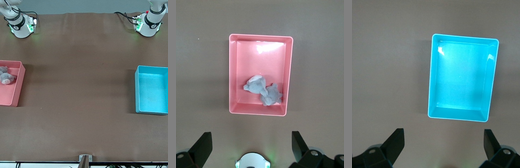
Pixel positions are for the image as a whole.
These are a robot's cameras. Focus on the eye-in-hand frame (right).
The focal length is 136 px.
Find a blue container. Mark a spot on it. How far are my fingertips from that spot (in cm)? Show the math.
Where the fingertips would meet: pixel (444, 136), depth: about 16.4 cm
Blue container: pixel (460, 80), depth: about 61.3 cm
Forward = object depth - fingertip depth = 61.3 - 16.4 = 44.9 cm
Right of the fingertips: about 4.6 cm
Down from the fingertips: about -8.6 cm
Straight-line distance = sqrt(forward^2 + right^2 + down^2) = sqrt(44.9^2 + 4.6^2 + (-8.6)^2) = 45.9 cm
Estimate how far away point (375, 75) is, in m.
0.609
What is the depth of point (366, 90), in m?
0.622
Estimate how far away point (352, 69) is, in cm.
60.3
